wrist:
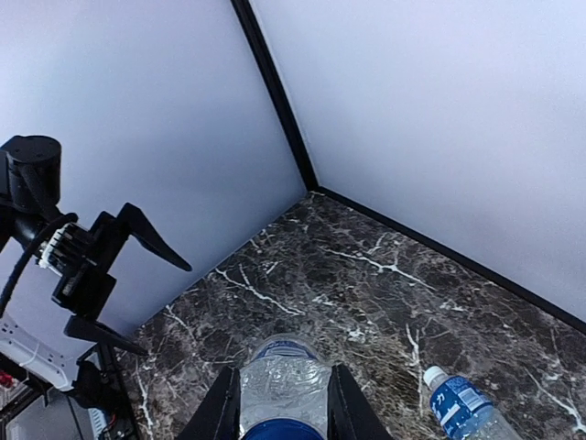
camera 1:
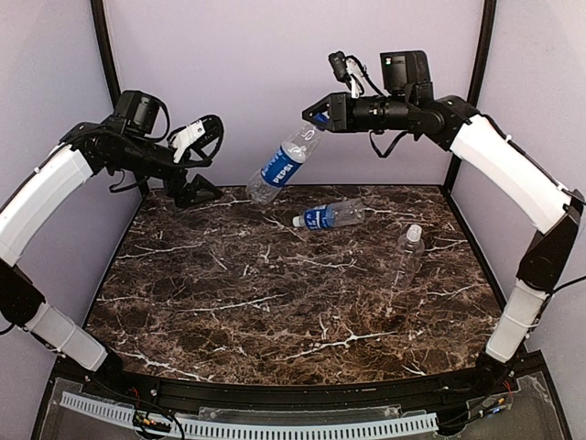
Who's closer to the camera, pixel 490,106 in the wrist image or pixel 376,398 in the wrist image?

pixel 490,106 in the wrist image

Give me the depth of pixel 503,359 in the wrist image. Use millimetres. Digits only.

388

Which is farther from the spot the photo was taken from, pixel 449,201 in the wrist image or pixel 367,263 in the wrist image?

pixel 367,263 in the wrist image

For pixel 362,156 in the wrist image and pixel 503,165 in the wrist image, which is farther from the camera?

pixel 362,156 in the wrist image

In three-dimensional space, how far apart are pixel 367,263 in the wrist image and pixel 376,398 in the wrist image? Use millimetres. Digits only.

284

